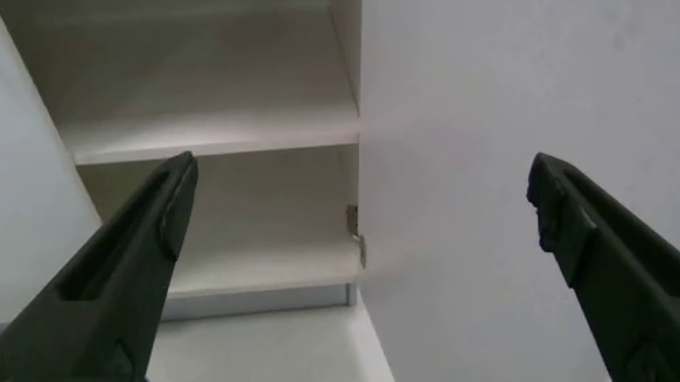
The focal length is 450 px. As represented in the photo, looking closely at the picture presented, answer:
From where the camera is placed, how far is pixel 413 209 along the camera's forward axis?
434 millimetres

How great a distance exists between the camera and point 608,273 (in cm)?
9.2

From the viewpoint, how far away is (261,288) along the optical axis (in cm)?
72.3

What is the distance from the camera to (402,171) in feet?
1.459

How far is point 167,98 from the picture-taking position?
25.02 inches

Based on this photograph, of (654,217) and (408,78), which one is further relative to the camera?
(408,78)

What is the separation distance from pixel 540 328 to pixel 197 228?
648mm

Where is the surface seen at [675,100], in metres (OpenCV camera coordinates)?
(0.122, -0.033, 0.162)

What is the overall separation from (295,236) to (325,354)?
20.6cm

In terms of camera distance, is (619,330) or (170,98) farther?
(170,98)

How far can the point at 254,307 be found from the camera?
83.1 centimetres

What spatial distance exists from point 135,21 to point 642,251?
94.5cm

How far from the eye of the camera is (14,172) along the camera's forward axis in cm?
53.1

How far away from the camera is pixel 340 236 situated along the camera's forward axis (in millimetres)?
776

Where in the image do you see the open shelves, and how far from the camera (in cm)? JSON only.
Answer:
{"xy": [228, 94], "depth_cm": 64.1}

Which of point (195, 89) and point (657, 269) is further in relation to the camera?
point (195, 89)

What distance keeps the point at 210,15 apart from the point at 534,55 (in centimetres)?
76.8

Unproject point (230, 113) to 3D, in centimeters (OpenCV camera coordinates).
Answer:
(-15.0, -10.5, 60.4)
